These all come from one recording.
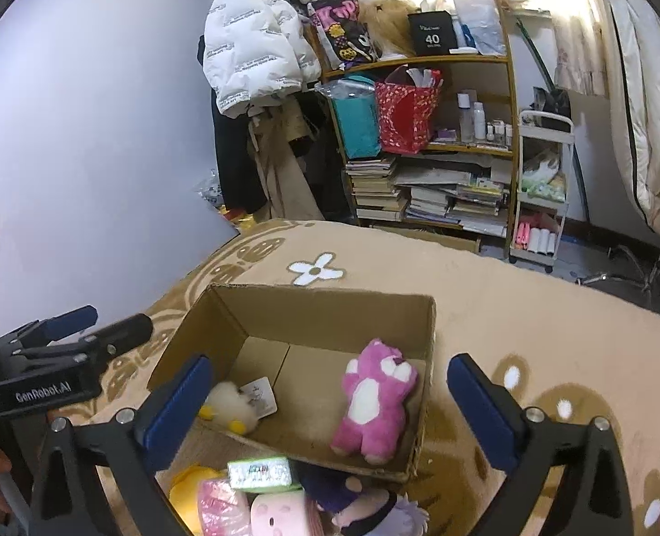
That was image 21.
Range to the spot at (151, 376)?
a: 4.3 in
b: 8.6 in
b
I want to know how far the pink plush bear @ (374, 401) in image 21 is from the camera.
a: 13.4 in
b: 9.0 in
b
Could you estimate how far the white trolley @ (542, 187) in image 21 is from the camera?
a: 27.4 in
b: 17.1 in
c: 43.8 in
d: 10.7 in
a
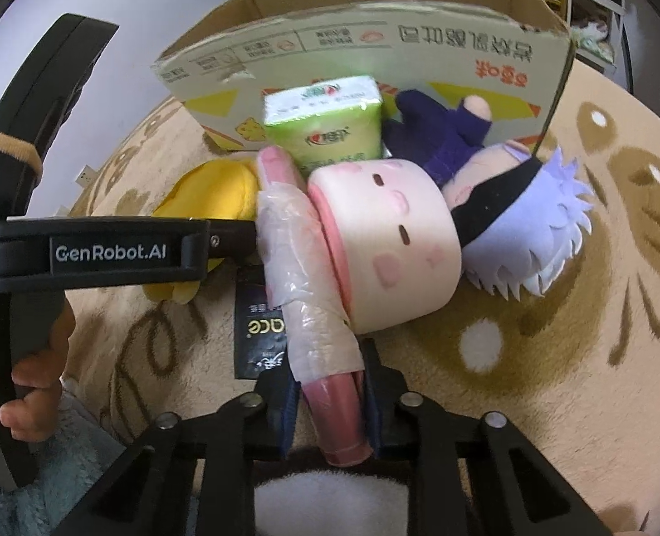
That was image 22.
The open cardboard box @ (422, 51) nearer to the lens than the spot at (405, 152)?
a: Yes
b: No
a
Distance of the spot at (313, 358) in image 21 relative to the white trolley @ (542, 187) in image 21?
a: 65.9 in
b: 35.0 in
b
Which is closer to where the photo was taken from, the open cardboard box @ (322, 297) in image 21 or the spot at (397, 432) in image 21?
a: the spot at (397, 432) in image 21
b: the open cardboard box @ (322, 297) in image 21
a
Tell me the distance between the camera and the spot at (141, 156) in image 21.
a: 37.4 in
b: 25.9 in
a
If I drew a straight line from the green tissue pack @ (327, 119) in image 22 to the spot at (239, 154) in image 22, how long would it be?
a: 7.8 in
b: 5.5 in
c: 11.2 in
b
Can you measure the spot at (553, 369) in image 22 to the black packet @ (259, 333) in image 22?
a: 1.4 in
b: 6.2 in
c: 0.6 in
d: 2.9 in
b
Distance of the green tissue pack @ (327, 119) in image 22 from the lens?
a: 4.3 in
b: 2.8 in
a
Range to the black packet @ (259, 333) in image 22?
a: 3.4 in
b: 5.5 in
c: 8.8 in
b
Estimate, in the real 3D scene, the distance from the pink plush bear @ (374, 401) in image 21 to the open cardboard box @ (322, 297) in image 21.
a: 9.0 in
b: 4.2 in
b
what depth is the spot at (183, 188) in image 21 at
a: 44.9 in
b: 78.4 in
a
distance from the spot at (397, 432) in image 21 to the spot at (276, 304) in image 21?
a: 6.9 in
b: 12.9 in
a
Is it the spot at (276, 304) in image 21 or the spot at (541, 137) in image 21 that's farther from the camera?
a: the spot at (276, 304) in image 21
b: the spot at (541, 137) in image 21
b
